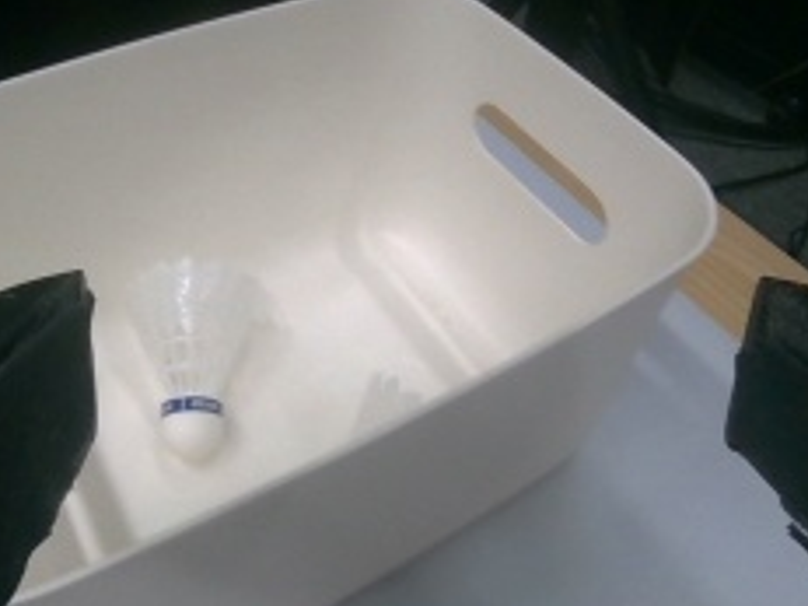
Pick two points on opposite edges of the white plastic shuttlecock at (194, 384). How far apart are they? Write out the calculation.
Real span ≈ 8.4 cm
Endpoints: (194, 260), (194, 460)
Span in pixels = 460 - 260 = 200 px
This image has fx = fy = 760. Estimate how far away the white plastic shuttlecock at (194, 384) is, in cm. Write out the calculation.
Distance from the camera = focal length · real span / span in pixels = 760 · 8.4 / 200 = 31.9 cm
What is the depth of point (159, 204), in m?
0.34
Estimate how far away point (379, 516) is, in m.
0.23
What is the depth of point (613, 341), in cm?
23.5
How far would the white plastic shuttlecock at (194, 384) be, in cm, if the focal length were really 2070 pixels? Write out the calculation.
Distance from the camera = focal length · real span / span in pixels = 2070 · 8.4 / 200 = 86.9 cm
